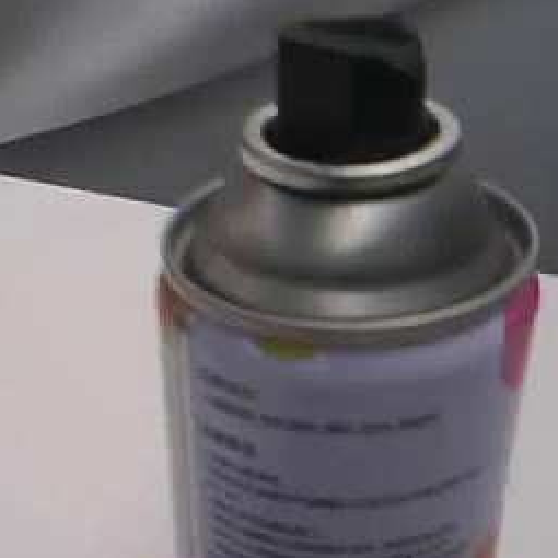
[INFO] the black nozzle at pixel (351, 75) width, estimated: 2.0 cm.
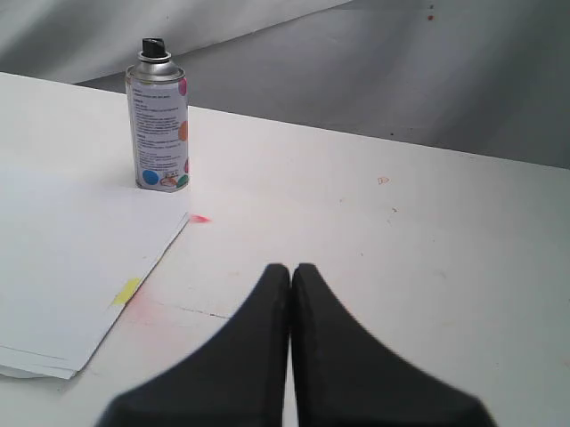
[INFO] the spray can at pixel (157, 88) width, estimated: 5.7 cm.
